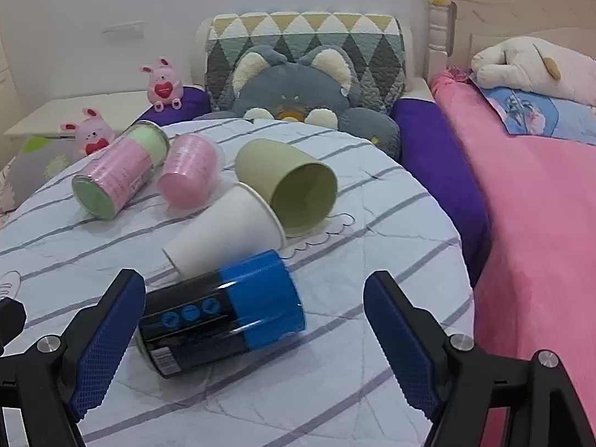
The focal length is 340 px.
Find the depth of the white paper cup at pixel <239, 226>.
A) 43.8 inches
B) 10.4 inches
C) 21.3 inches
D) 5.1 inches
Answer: B)
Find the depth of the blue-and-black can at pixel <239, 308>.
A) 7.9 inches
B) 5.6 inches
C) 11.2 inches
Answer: A)
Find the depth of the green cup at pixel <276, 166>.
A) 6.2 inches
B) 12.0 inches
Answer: B)
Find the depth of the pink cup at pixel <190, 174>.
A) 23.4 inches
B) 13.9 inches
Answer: B)
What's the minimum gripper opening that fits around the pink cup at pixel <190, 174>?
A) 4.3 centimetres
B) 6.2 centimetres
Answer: B)
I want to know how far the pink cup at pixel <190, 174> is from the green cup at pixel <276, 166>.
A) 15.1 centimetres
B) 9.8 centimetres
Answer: B)
